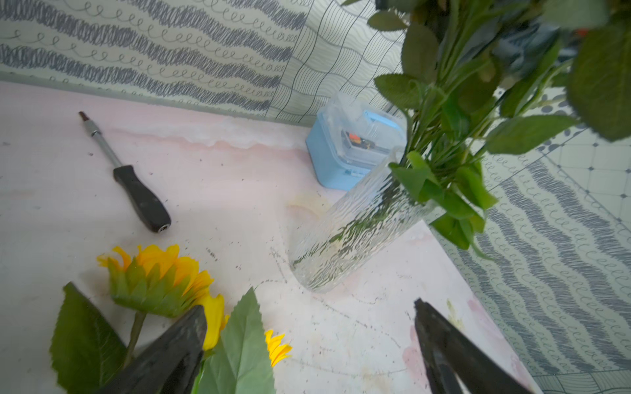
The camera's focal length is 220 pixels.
Which direction, left or right as seen by the camera, moves the sunflower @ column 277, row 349 horizontally farther from the leaf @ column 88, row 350?
Answer:
right
If the sunflower and the leaf were both pushed rightward across the camera's view, which of the sunflower or the leaf would be in the lead?
Answer:
the sunflower
